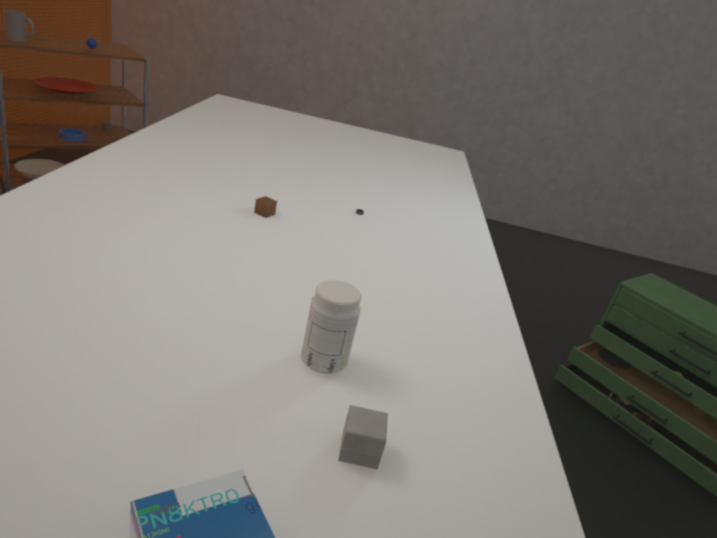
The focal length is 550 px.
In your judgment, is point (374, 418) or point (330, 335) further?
point (330, 335)

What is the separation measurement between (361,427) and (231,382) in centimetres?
17.9

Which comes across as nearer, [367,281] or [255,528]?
[255,528]

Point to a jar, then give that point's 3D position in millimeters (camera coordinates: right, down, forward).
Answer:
(331, 326), at (-33, 70, 672)

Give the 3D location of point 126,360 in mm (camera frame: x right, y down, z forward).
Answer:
(-275, 109, 656)

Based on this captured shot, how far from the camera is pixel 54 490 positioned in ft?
1.601

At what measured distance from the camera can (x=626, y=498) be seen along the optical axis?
194.3 centimetres

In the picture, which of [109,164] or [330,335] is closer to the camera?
[330,335]

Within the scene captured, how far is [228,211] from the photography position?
43.44 inches

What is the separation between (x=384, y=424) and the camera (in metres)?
0.587

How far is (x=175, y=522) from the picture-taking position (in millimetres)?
421

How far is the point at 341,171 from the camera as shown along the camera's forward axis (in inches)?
58.65

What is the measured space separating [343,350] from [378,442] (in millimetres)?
154

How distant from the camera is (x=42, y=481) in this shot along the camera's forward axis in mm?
494

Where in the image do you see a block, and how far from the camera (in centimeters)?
(364, 437), 56.7 centimeters

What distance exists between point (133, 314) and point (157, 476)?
0.278 m

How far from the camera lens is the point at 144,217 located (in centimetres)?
100.1

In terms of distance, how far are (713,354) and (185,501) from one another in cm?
235.0

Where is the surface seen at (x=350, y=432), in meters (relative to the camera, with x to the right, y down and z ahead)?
(-0.008, 0.168, 0.567)
